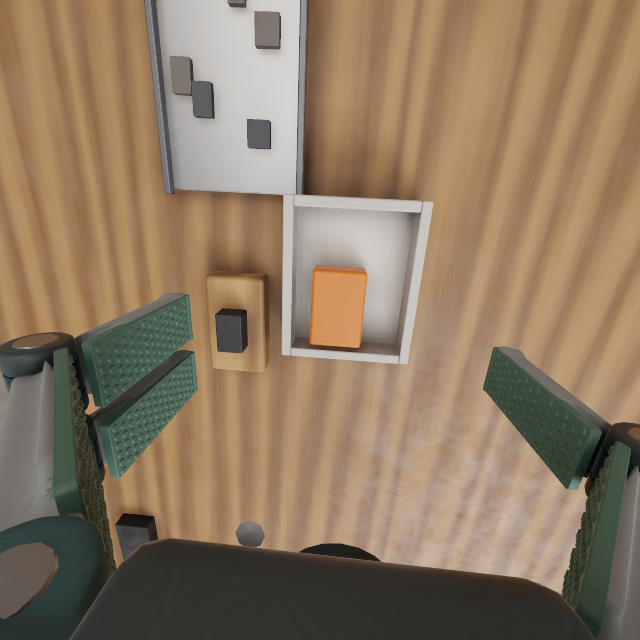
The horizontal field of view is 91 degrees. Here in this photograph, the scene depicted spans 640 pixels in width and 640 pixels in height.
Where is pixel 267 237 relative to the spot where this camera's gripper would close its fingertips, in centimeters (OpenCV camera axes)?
(-7.6, -12.4, 21.7)

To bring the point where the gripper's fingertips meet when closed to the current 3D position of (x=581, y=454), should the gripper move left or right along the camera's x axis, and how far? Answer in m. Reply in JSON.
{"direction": "right", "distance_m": 0.079}

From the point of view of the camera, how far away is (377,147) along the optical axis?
0.350 meters

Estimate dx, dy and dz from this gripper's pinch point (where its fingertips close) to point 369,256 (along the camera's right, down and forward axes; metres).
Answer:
(0.048, -0.094, 0.187)

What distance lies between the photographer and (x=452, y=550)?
549 mm

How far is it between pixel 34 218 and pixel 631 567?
58.4 cm

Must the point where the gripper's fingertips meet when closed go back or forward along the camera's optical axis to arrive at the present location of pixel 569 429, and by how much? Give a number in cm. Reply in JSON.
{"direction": "back", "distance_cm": 6.4}

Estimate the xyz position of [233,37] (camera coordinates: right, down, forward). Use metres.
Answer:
(-0.087, -0.285, 0.313)

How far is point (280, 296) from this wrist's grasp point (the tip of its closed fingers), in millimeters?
255

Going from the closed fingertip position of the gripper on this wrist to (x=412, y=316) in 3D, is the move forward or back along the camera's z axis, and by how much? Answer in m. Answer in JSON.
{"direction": "forward", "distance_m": 0.171}

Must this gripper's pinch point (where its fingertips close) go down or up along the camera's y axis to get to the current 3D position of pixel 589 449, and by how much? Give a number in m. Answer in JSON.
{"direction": "down", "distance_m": 0.023}

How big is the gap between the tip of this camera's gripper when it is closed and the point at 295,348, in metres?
0.199

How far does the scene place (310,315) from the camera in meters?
0.390

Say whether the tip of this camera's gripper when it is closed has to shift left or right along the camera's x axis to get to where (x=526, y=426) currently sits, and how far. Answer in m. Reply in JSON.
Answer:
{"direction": "right", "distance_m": 0.079}

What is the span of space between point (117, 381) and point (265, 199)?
1.011 feet

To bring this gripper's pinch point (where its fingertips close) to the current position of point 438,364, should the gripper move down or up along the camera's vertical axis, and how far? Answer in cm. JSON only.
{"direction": "down", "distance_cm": 4.2}

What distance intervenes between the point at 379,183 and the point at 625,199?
0.276 metres

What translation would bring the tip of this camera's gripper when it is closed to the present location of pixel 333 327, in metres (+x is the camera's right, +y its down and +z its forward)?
(0.006, -0.012, 0.181)

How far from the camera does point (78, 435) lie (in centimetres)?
6.9

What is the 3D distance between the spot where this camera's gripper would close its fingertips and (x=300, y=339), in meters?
0.221
